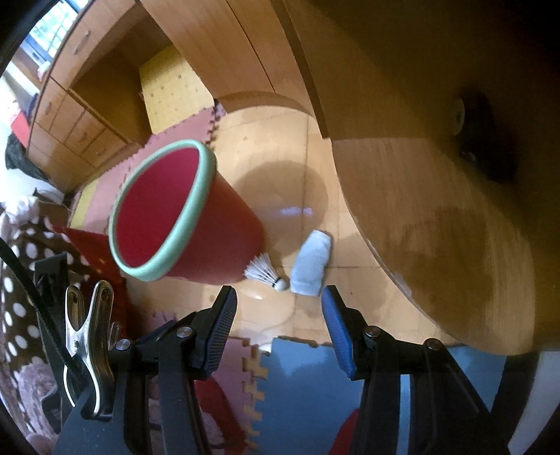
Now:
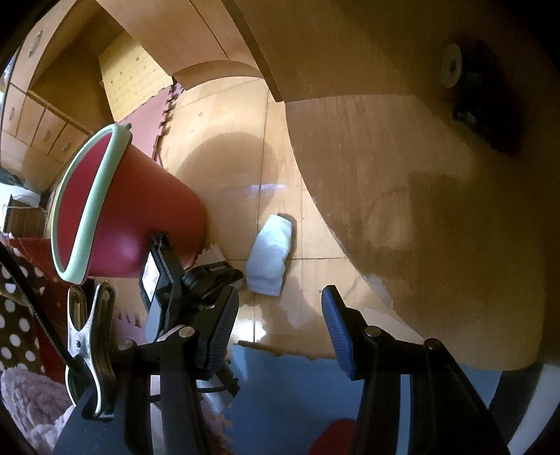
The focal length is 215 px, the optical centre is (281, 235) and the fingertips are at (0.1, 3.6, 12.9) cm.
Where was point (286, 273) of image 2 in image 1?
[325, 278]
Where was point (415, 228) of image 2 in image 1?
[433, 243]
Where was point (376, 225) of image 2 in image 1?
[401, 240]
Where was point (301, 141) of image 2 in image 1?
[345, 173]
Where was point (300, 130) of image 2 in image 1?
[344, 164]
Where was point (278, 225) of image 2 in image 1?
[320, 238]
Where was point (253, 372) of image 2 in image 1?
[290, 364]
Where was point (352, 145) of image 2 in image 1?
[384, 178]
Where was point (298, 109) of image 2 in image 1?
[342, 147]
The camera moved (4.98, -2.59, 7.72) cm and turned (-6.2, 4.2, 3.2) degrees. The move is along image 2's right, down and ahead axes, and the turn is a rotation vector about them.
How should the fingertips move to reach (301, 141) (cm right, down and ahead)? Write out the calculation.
In image 1: (345, 173)
Lens distortion: too large to triangulate
Depth ≈ 24.2 cm
Right of the camera ≈ 2.4 cm
Down from the camera ≈ -11.3 cm
Offset = (right, down, depth) - fingertips = (2.4, -11.3, 24.2) - (0.1, 3.6, 12.9) = (2.3, -14.9, 11.3) cm
If I closed now, would that point be between the fingertips? no
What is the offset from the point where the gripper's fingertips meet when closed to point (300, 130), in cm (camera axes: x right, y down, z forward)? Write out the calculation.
In image 1: (344, 164)
Lens distortion: too large to triangulate
Depth ≈ 24.6 cm
Right of the camera ≈ 2.3 cm
Down from the camera ≈ -13.1 cm
Offset = (right, down, depth) - fingertips = (2.3, -13.1, 24.6) - (0.1, 3.6, 12.9) = (2.2, -16.7, 11.7) cm
If I closed now, would that point be between the fingertips? no
